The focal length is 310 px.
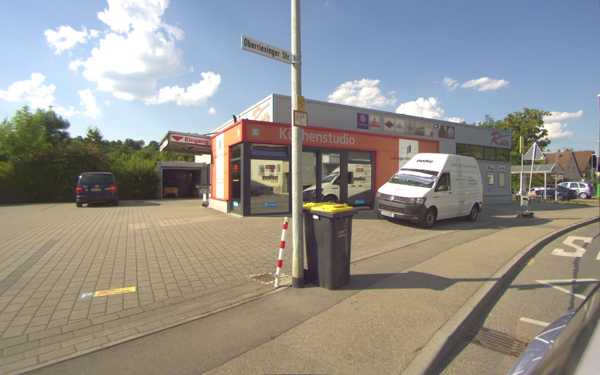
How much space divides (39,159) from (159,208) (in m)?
10.2

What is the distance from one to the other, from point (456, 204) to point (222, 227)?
7902mm

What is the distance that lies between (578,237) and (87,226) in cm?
1390

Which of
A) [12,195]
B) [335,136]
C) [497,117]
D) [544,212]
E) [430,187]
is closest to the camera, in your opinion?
[430,187]

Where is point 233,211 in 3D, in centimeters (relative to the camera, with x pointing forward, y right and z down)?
(1147, -231, 98)

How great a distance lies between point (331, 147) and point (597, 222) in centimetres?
1130

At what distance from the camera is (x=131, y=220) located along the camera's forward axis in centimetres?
962

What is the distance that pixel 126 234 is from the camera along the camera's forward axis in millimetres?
7218

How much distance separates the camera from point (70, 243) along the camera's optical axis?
247 inches

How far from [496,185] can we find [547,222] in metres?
9.09

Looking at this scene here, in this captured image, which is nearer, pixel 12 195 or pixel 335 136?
pixel 335 136

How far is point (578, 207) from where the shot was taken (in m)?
19.3

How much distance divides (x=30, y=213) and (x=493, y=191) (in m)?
24.0

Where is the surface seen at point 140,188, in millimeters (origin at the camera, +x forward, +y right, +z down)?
(20413, -10210, 294)

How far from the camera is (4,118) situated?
818 inches

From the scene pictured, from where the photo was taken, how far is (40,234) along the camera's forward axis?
286 inches

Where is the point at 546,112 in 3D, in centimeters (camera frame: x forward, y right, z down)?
(4410, 3559, -976)

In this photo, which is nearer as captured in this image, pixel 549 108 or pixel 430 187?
pixel 430 187

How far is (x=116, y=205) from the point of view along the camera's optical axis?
15.2 metres

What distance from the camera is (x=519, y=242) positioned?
7.51 meters

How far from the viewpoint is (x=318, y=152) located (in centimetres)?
1187

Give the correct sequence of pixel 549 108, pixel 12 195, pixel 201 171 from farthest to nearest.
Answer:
pixel 549 108
pixel 201 171
pixel 12 195

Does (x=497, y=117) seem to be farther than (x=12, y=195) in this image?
Yes
